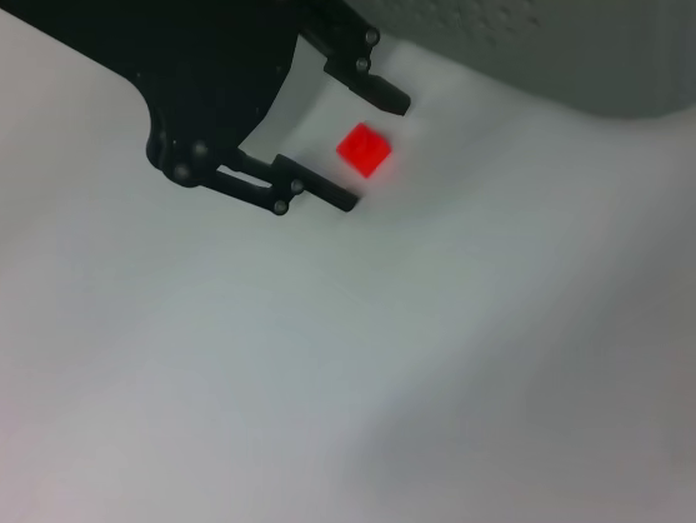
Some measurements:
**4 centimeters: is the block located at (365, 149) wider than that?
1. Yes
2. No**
2. No

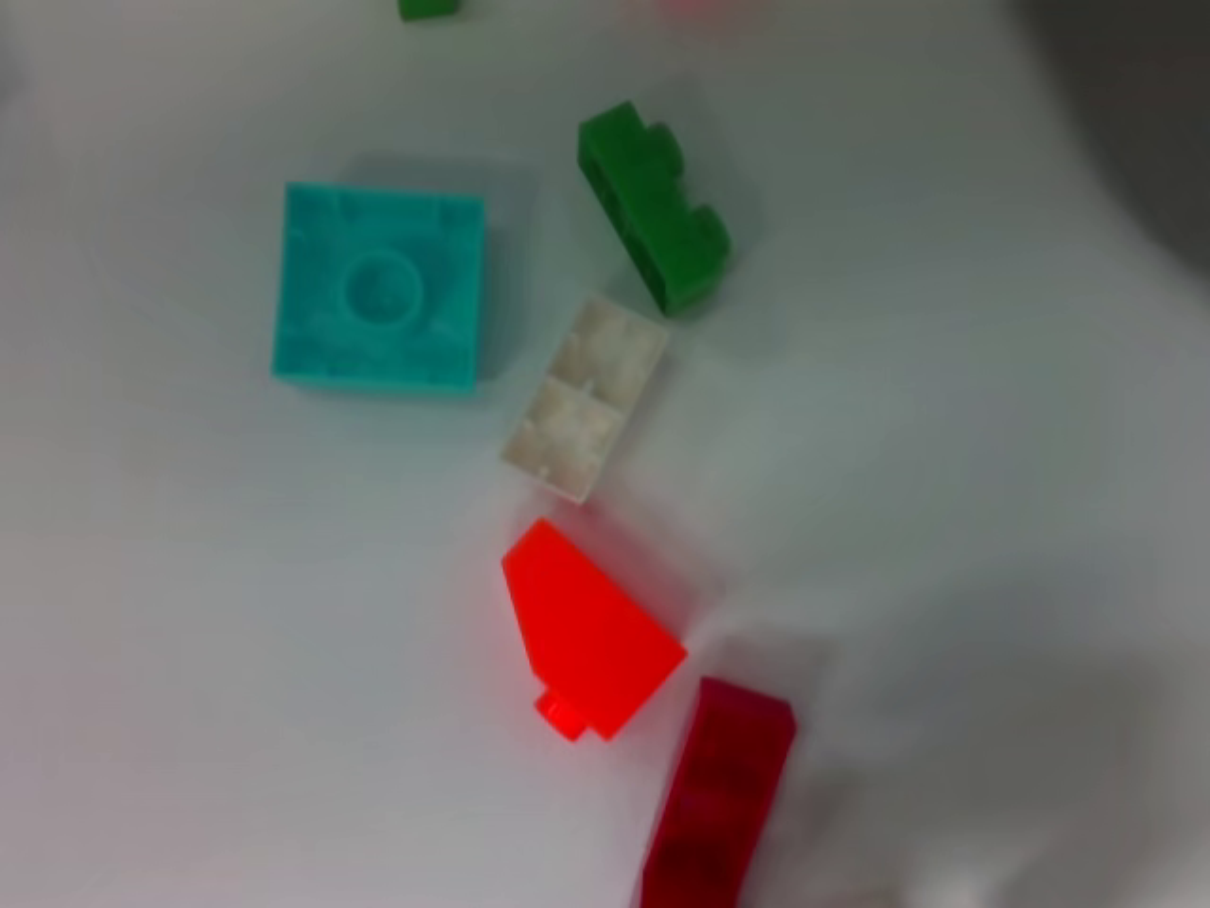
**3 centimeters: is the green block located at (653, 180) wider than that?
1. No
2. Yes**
1. No

